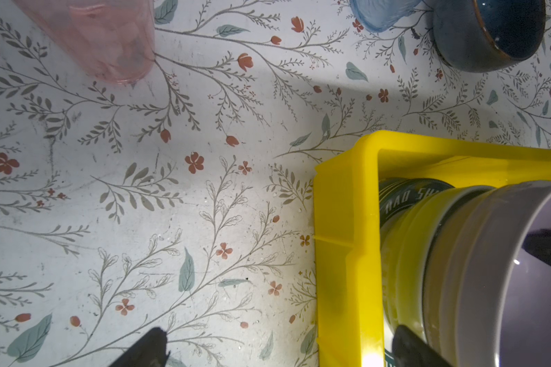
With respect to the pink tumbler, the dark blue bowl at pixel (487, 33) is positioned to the right in the frame.
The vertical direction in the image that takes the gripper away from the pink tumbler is down.
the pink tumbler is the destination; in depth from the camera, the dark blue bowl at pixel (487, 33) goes closer
